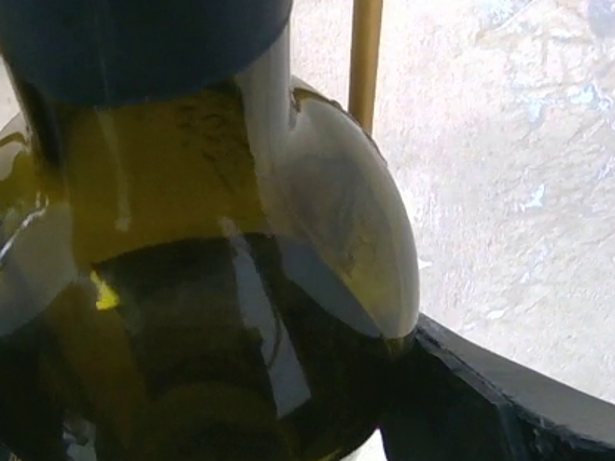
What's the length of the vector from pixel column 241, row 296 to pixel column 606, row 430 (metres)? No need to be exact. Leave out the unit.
0.04

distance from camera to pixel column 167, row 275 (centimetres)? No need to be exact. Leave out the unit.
8

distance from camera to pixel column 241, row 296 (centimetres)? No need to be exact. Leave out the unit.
8

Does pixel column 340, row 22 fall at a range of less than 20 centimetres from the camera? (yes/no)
No

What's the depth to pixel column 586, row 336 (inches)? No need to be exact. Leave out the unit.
12

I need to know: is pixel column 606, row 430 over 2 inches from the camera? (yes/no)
Yes

